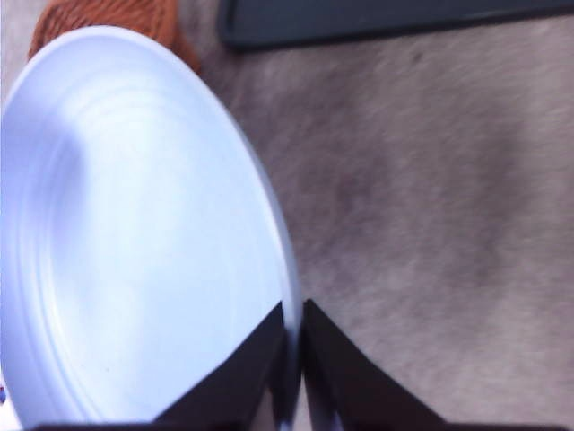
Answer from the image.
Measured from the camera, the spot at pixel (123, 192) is 17cm away.
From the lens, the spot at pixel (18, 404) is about 19cm away.
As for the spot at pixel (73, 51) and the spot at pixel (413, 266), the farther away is the spot at pixel (413, 266).
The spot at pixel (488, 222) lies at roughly 20cm from the camera.
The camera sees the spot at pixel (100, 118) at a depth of 17cm.
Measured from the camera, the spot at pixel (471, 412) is 19cm away.
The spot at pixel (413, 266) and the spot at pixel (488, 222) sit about 4cm from each other.
